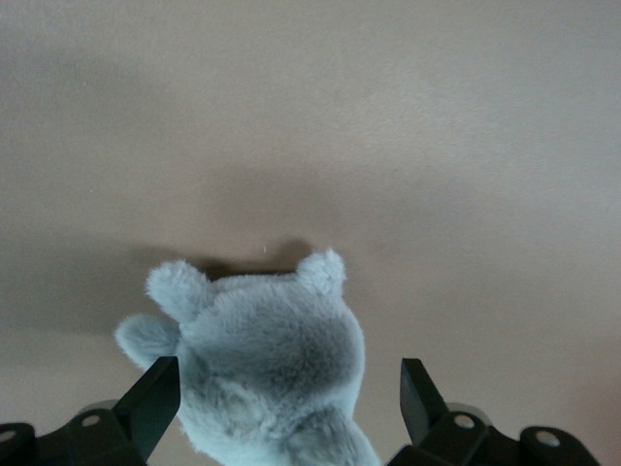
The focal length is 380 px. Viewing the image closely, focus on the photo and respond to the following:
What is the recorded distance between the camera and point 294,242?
0.191 m

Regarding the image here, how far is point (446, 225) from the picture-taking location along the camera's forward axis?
8.27 inches

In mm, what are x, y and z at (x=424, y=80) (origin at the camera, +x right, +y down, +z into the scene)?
(53, -75, 180)

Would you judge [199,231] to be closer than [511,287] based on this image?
Yes

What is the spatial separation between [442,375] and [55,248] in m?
0.233

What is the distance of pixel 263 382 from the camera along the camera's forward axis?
0.468 ft

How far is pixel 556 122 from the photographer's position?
0.205 m

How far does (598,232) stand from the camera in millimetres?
240

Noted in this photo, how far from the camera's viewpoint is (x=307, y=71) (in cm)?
16.6

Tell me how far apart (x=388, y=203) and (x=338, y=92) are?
6.1 cm

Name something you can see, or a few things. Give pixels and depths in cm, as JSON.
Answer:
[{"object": "fluffy grey plush toy", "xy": [273, 349], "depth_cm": 14.7}]

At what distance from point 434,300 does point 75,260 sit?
0.626ft

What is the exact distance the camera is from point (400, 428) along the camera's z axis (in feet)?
0.836

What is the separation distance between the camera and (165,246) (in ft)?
0.579

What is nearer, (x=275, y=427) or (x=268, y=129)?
(x=275, y=427)

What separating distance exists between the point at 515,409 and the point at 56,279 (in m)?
0.309

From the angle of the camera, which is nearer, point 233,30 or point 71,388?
point 233,30

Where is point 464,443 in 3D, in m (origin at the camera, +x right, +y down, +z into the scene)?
(0.039, 0.053, 0.097)
